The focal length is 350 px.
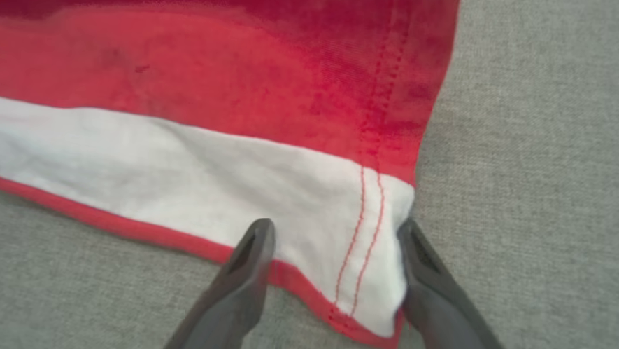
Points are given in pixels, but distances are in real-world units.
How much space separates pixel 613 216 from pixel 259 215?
0.110 meters

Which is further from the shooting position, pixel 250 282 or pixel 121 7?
pixel 121 7

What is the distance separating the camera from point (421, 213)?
0.111m

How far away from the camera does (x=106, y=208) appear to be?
0.396 feet

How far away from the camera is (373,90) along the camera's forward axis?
4.21 inches

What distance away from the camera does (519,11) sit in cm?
15.9

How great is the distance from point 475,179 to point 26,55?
173 millimetres

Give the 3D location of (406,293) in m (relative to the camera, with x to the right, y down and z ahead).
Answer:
(0.023, 0.028, 0.080)

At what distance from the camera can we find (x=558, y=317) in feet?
0.294

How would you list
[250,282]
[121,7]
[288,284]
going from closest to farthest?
1. [250,282]
2. [288,284]
3. [121,7]

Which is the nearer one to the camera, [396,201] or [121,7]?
[396,201]

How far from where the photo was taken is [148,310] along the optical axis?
4.35 inches

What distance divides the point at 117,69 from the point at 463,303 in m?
0.129

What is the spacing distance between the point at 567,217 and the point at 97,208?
0.508ft

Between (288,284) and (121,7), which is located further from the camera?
(121,7)

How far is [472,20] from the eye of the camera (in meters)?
0.159

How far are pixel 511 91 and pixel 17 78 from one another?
0.190m

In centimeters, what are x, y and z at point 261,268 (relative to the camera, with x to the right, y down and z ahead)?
(-1.2, 2.4, 8.7)

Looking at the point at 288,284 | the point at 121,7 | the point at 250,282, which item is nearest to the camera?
the point at 250,282

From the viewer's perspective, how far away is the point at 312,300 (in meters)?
0.097

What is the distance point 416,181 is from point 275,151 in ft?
0.161

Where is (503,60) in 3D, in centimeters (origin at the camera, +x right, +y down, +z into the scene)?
(7.9, -4.6, 14.1)

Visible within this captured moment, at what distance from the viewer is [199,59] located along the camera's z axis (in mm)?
115
